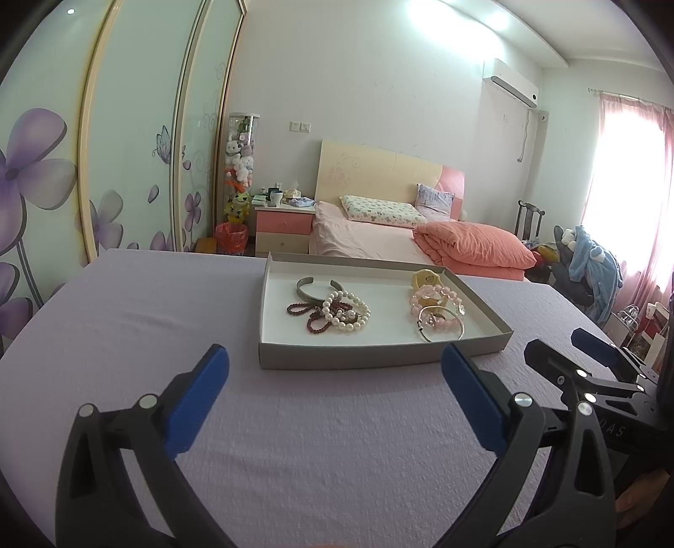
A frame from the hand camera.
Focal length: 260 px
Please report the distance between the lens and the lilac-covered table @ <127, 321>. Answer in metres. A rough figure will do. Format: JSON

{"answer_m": 0.24}

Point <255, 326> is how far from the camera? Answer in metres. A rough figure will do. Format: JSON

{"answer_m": 0.29}

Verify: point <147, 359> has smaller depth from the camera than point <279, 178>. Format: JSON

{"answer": true}

